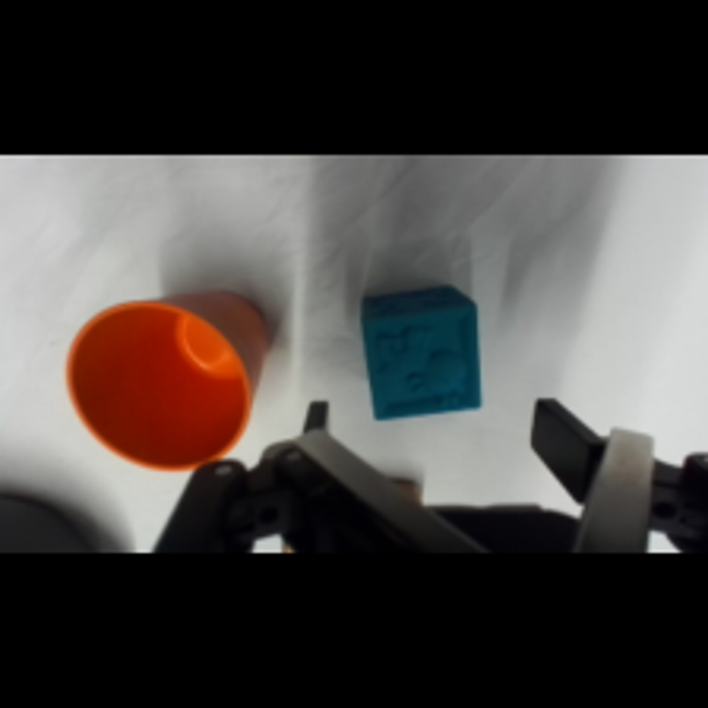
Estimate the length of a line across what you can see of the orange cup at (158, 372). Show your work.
Real span ≈ 8.6 cm
Endpoints: (158, 305), (158, 469)
Span in the image = 469 − 305 = 164 px
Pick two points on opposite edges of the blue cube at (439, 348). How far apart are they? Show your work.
Real span ≈ 5.3 cm
Endpoints: (369, 358), (478, 344)
Span in the image = √((478 − 369)² + (358 − 344)²) = 110 px
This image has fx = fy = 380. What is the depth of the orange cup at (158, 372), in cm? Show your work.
Distance = focal length × real span / span in the image = 380 × 8.6 / 164 = 19.9 cm
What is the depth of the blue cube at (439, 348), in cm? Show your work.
Distance = focal length × real span / span in the image = 380 × 5.3 / 110 = 18.3 cm
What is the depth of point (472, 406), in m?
0.191
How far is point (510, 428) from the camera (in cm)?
25.3
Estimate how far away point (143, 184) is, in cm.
21.2
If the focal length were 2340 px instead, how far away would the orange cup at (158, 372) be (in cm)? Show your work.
Distance = focal length × real span / span in the image = 2340 × 8.6 / 164 = 122.7 cm
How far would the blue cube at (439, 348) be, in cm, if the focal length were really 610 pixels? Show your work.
Distance = focal length × real span / span in the image = 610 × 5.3 / 110 = 29.4 cm
